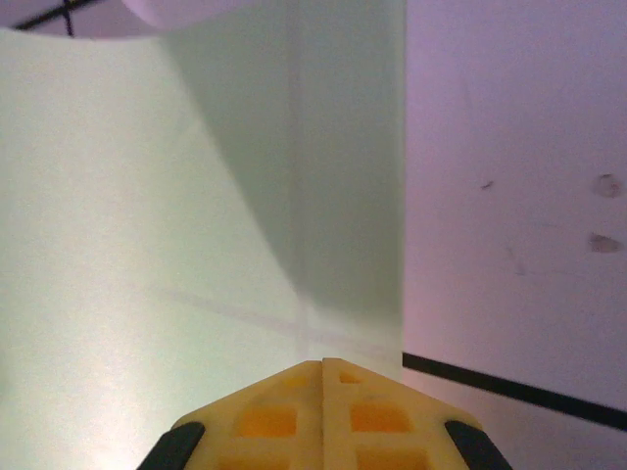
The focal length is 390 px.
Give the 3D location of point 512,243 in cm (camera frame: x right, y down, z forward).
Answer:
(3.8, 0.1, 7.3)

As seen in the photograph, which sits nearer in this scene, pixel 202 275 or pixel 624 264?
pixel 624 264

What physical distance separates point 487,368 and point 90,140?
0.151m

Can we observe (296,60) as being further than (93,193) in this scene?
No

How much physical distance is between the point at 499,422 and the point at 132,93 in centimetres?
13.8

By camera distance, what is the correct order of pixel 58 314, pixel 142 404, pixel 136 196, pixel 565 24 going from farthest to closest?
pixel 58 314
pixel 142 404
pixel 136 196
pixel 565 24

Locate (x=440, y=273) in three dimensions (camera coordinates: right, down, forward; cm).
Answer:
(2.7, 0.7, 8.1)

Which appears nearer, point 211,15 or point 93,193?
point 211,15

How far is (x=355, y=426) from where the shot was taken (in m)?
0.072

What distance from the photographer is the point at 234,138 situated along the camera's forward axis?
10.5 cm

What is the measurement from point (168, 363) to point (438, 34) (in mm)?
137

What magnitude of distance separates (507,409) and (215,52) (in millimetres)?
111

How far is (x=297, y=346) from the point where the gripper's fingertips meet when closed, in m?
0.017

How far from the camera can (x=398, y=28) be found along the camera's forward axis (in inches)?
3.00

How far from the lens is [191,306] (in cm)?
13.1

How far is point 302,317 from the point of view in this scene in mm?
105

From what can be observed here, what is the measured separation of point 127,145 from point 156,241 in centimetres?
3.4

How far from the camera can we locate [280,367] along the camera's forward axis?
0.371 feet

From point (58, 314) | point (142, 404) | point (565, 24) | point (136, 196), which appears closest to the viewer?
point (565, 24)

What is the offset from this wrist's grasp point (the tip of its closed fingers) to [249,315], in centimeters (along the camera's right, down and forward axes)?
(-2.1, -1.1, 2.3)

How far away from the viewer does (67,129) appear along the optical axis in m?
0.153

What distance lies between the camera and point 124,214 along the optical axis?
142mm

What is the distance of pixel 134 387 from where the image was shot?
165mm

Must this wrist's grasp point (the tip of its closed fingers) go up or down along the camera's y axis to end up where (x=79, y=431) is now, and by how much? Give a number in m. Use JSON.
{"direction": "down", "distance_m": 0.070}

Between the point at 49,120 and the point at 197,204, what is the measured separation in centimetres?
9.3

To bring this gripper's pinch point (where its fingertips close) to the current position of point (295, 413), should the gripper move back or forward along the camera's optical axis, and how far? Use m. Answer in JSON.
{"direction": "back", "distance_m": 0.025}

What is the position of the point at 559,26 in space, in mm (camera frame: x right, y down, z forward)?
(40, -35, 62)
